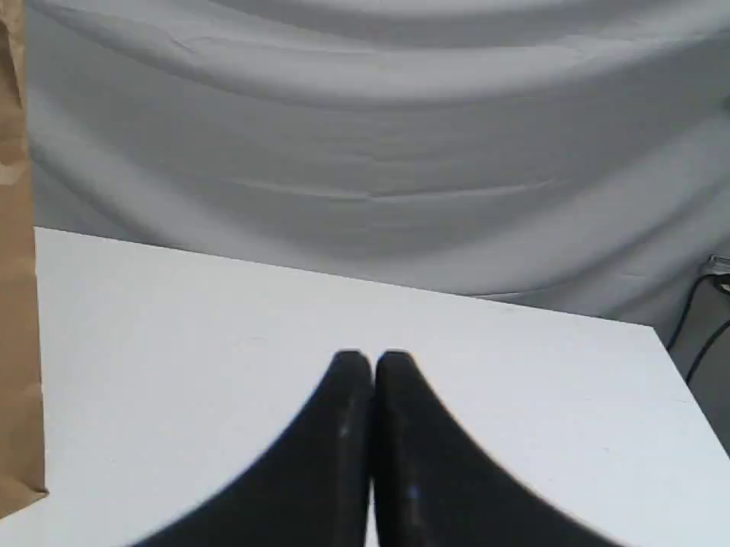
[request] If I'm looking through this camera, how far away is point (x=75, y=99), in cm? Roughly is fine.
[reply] roughly 111 cm
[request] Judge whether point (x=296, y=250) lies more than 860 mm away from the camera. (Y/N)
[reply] Y
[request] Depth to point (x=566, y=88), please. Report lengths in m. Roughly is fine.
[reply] roughly 1.08 m
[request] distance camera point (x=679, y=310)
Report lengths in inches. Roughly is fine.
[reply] roughly 53 in
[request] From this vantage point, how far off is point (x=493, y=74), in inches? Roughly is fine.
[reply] roughly 41 in
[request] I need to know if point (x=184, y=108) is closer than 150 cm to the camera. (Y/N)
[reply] Y
